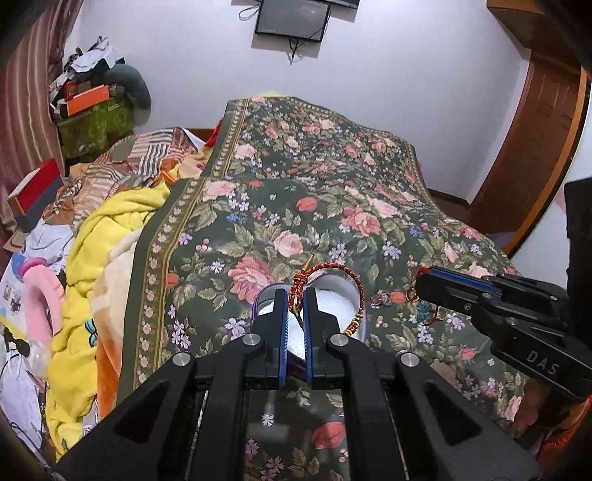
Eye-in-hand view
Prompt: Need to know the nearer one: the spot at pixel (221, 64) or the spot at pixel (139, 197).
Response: The spot at pixel (139, 197) is in front.

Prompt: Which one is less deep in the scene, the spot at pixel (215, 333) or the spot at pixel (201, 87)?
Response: The spot at pixel (215, 333) is the nearer one.

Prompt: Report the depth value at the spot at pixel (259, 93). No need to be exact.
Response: Approximately 126 centimeters.

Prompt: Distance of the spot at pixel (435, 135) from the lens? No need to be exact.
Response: About 149 centimeters from the camera.

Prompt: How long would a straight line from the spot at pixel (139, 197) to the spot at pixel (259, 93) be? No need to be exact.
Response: Straight line: 127 centimeters.

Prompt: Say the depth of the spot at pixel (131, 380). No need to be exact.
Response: Roughly 15 centimeters from the viewpoint.

